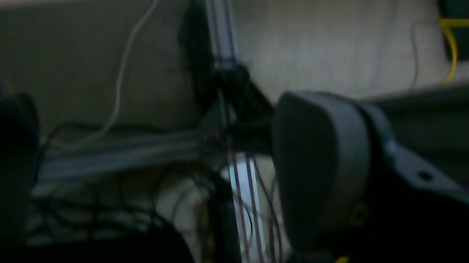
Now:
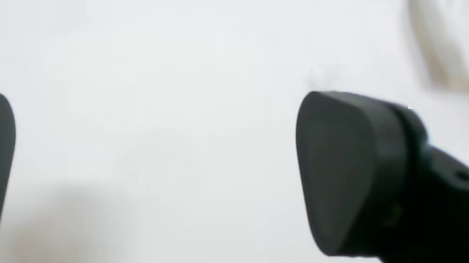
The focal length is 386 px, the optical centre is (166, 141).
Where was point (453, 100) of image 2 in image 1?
out of view
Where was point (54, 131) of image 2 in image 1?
out of view
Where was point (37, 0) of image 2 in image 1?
out of view
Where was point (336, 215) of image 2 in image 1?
on the gripper
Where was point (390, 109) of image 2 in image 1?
on the gripper
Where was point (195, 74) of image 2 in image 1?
out of view
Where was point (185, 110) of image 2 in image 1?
out of view
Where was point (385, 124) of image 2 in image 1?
on the gripper
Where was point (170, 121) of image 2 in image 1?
out of view
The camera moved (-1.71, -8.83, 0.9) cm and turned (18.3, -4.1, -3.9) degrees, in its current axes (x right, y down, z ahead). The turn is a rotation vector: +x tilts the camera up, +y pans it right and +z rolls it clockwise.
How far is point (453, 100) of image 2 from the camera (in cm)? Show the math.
Match in image 1: out of view, so can't triangulate
Estimated depth ~ 20.2 cm
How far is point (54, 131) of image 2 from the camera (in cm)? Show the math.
Match in image 1: out of view, so can't triangulate
Estimated depth ~ 19.3 cm
